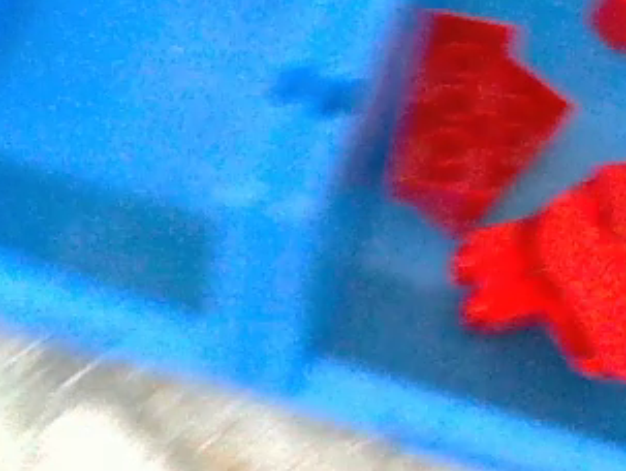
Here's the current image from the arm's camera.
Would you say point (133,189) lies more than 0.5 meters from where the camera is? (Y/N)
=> N
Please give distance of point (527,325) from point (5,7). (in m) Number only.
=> 0.226
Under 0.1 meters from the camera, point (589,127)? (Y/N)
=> N
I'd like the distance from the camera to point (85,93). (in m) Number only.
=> 0.321
